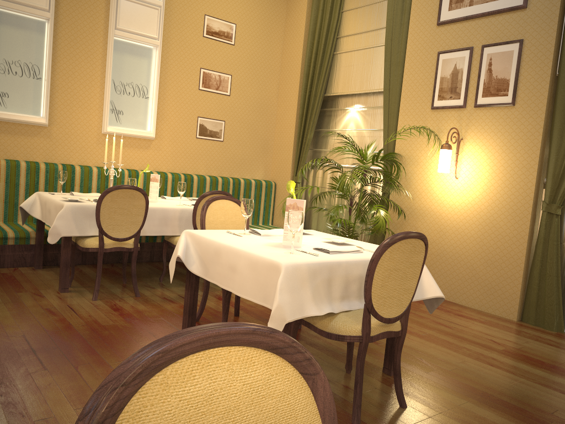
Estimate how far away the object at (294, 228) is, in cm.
257.4
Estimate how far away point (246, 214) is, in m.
3.104
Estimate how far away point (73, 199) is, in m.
4.176
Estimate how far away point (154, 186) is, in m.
4.889
